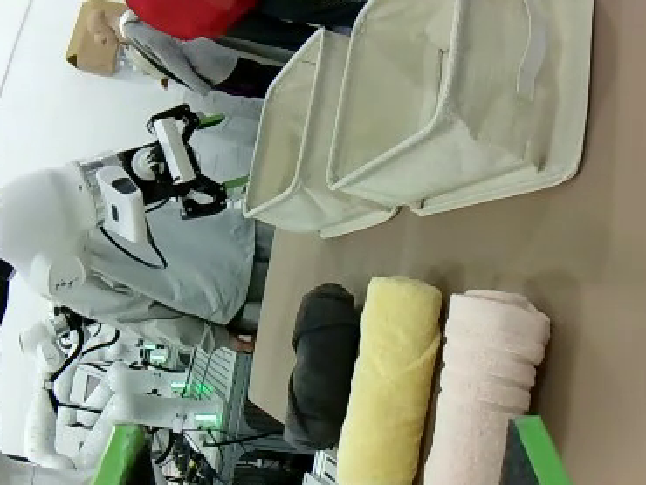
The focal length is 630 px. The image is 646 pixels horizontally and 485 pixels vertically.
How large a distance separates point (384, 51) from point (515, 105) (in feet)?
0.97

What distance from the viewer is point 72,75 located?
475.0cm

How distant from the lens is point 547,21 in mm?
480

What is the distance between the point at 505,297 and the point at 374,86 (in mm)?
332

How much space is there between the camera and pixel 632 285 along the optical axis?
15.76 inches

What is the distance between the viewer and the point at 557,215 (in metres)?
0.49

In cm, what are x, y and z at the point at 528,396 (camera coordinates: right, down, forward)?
(15.3, 11.5, 44.7)

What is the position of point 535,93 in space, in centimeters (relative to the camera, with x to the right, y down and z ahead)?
(16.6, -11.8, 47.0)

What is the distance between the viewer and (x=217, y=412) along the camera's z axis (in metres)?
2.21

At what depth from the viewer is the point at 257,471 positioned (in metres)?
2.35

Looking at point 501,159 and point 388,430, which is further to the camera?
point 388,430

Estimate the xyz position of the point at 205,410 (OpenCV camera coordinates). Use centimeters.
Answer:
(-42.7, 60.4, 220.5)

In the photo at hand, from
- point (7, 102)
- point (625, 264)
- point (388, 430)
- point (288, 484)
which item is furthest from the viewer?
point (7, 102)

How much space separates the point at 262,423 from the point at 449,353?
70.58 inches

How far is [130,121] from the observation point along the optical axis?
492.3 cm

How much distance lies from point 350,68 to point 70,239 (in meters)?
0.38

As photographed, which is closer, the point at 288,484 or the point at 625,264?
the point at 625,264

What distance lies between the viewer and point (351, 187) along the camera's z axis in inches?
25.68

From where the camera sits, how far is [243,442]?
212.5 centimetres

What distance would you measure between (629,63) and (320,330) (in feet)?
1.60

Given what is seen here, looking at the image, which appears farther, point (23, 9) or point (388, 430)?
point (23, 9)

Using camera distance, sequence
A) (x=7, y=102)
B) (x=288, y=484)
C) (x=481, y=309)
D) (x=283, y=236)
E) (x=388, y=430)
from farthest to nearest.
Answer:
(x=7, y=102)
(x=288, y=484)
(x=283, y=236)
(x=388, y=430)
(x=481, y=309)

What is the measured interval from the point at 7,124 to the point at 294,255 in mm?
4277
